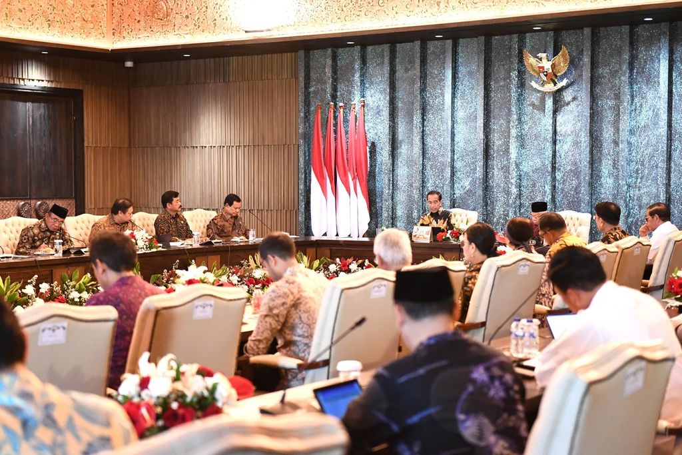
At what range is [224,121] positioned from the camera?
13.3 m

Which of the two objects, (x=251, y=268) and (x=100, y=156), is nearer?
(x=251, y=268)

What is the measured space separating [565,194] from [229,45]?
4868 mm

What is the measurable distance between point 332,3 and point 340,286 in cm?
800

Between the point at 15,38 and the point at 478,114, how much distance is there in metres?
6.01

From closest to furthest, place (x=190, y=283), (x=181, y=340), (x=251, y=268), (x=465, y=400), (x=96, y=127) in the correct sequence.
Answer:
(x=465, y=400) → (x=181, y=340) → (x=190, y=283) → (x=251, y=268) → (x=96, y=127)

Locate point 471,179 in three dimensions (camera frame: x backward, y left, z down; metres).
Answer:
(-11.46, -1.69, -0.62)

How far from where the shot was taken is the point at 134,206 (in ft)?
45.4

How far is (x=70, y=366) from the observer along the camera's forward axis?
132 inches

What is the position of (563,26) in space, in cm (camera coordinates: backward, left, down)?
(-1059, -267, -241)

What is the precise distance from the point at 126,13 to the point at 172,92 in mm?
1504

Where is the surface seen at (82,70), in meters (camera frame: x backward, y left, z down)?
(-13.05, 3.83, -2.33)

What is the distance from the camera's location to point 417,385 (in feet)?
7.04

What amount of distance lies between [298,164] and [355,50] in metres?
1.83

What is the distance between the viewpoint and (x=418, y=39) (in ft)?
37.7

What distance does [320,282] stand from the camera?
184 inches

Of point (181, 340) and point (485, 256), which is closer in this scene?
point (181, 340)

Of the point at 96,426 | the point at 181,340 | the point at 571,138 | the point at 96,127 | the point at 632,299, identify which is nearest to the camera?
the point at 96,426

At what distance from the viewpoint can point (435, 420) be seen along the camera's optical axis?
213 centimetres

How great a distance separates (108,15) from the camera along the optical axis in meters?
12.5

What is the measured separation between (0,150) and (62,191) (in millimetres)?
1103

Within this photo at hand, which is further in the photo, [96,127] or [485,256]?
[96,127]

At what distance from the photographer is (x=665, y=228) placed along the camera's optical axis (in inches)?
354
